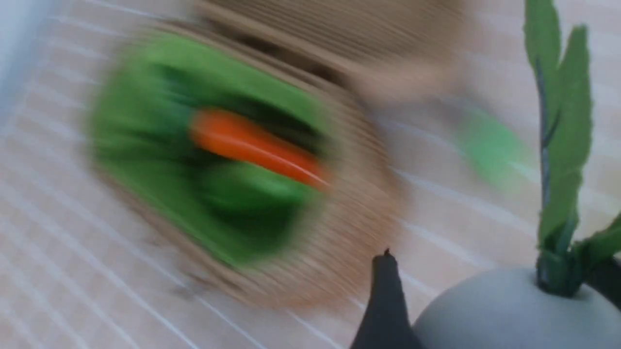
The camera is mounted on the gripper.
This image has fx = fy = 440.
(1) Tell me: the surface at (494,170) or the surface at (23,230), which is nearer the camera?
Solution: The surface at (494,170).
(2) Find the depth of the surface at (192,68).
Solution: About 0.407 metres.
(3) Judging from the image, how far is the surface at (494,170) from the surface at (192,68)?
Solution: About 0.291 metres.
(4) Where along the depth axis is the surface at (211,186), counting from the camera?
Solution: About 0.437 metres.
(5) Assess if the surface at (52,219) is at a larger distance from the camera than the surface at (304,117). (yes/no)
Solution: Yes.
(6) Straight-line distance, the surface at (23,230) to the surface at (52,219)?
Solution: About 0.057 metres.
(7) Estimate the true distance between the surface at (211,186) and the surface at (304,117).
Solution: About 0.119 metres.
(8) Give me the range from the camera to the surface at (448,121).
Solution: About 0.433 metres.
